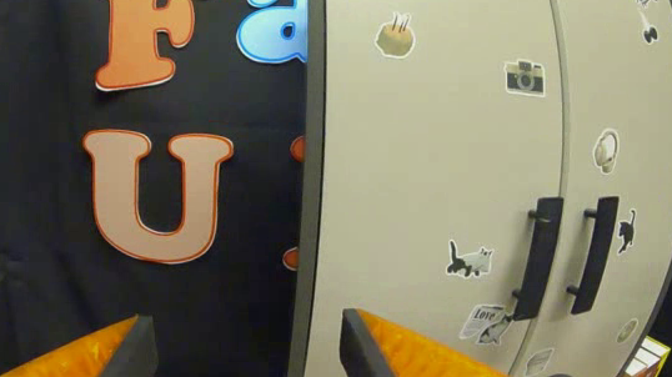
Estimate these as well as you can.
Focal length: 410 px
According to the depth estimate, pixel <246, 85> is 75.0 centimeters from the camera.
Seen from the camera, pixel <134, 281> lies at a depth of 76.0 centimeters.
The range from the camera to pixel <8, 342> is 64.6 centimeters.
